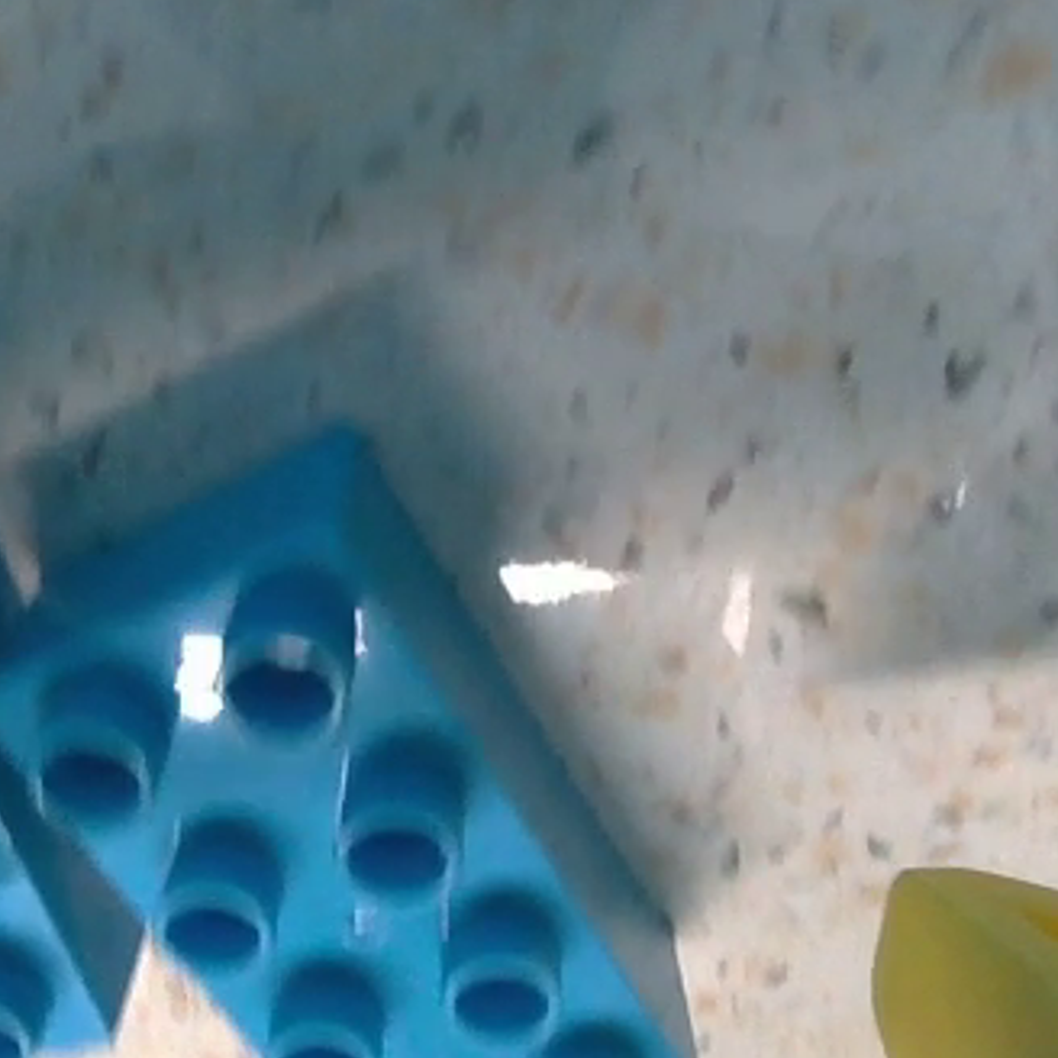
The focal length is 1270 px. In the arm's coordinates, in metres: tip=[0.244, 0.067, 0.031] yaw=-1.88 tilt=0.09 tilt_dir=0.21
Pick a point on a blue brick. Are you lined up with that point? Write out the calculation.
Blue brick: at (256, 695)
Where the gripper would land: (404, 928)
Offset right in the picture: about -0.009 m
Offset up in the picture: about 0.019 m
Picture right, in the arm's axes = (cos(yaw), sin(yaw)) = (cos(-1.88), sin(-1.88)) = (-0.304, -0.953)
Picture up, in the arm's axes = (-sin(yaw), cos(yaw)) = (0.953, -0.304)
Move = offset right * picture right + offset up * picture up = -0.009 * (-0.304, -0.953) + 0.019 * (0.953, -0.304) = (0.021, 0.003) m
New position = tip + move = (0.244, 0.067) + (0.021, 0.003) = (0.265, 0.070) m
Length of the move = sqrt(0.021^2 + 0.003^2) = 0.021 m
Lined up (within 0.02 m)? 0.021 >= 0.02, so no
